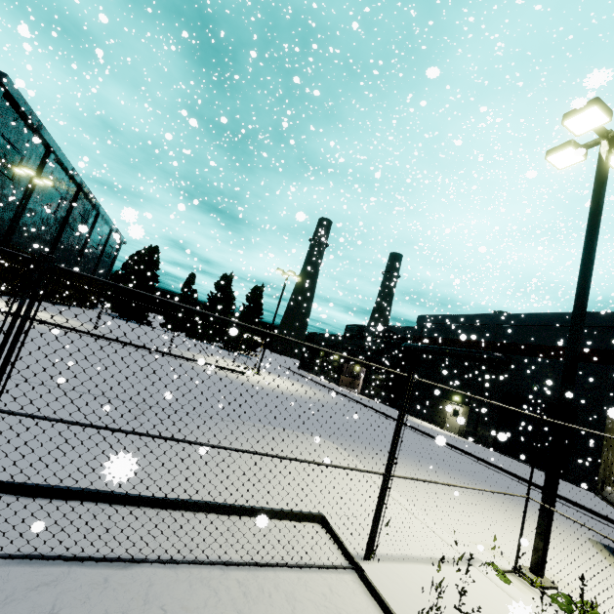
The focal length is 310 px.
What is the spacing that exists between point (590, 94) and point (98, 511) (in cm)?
1203

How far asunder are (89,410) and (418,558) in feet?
25.1

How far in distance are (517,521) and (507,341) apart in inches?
771

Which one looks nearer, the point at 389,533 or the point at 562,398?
the point at 389,533

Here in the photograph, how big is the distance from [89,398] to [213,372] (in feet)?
46.6

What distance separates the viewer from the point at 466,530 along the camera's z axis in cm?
768

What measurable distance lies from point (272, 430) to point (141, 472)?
220 inches

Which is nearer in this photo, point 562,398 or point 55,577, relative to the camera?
point 55,577

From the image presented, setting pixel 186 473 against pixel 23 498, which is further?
pixel 186 473

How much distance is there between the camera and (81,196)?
41.7 metres

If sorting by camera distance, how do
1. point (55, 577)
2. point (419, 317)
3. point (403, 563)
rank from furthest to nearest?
point (419, 317), point (403, 563), point (55, 577)

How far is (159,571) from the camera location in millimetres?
3600

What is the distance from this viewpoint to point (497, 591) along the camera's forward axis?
16.2 feet

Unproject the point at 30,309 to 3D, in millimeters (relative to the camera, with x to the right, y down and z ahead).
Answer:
(-2940, 36, 3341)

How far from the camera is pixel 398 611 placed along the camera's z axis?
386 cm

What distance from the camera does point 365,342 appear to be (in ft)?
146

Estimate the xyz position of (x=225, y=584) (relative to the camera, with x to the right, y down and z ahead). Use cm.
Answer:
(-96, 330, 370)

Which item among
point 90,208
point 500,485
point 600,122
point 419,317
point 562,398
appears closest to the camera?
point 562,398

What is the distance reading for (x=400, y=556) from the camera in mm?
5104

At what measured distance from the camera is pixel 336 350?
51245mm

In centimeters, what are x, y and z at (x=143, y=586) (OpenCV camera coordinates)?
(-176, 300, 334)

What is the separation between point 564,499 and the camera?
13.8 meters

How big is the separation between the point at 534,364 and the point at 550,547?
18.6m
